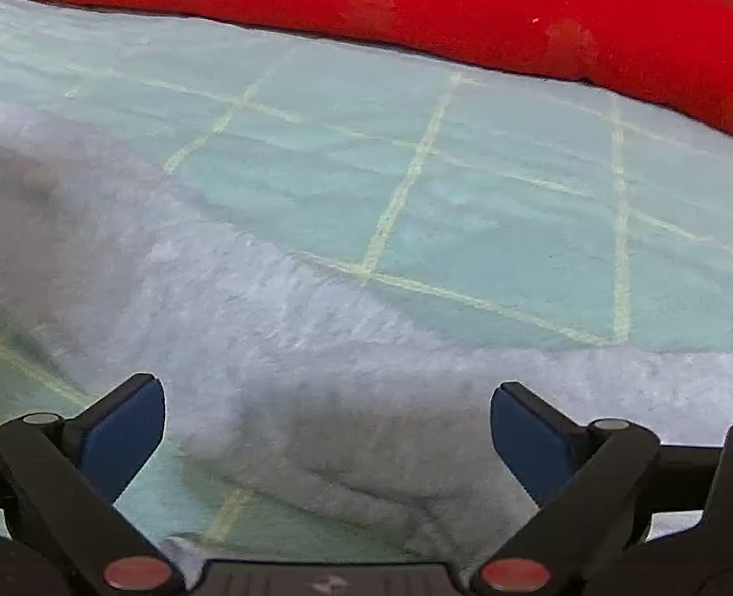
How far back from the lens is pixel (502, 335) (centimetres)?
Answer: 35.6 cm.
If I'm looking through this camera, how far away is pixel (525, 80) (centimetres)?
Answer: 59.1 cm.
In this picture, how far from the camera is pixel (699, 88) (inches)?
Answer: 22.1 in.
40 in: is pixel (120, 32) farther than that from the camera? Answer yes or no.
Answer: No.
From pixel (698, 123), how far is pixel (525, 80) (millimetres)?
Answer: 190 mm.
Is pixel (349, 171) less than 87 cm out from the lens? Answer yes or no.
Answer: Yes.
